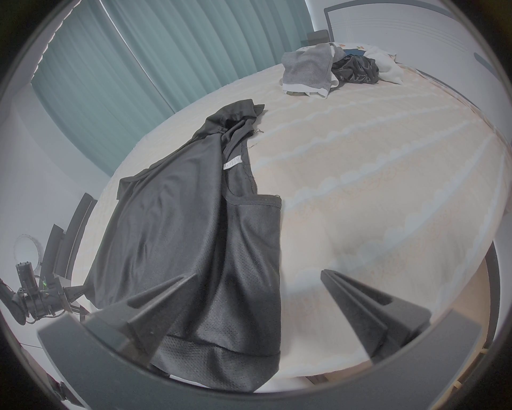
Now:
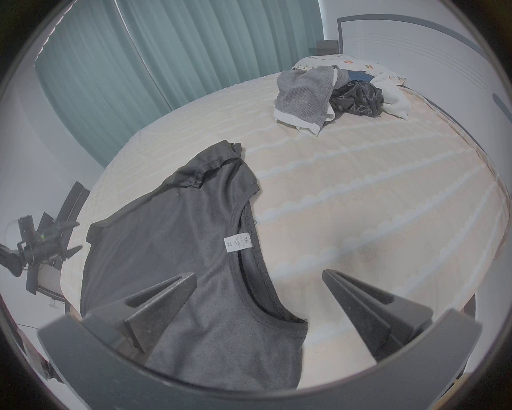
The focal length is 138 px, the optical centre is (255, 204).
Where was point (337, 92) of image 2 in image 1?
[336, 65]
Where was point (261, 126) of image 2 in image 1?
[272, 99]
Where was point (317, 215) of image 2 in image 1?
[345, 142]
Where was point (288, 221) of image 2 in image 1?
[320, 150]
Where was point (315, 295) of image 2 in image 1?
[370, 202]
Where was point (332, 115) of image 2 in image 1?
[336, 82]
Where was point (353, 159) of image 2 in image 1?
[363, 108]
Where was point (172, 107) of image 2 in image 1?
[175, 110]
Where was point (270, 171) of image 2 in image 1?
[291, 122]
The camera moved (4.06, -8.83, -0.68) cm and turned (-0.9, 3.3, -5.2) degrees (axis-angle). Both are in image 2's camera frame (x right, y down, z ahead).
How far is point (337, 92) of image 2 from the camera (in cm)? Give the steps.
In image 1: (336, 65)
Lens distortion: too large to triangulate
Estimated depth ≈ 26.0 cm
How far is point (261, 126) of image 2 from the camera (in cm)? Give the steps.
In image 1: (272, 99)
Lens distortion: too large to triangulate
Estimated depth ≈ 32.4 cm
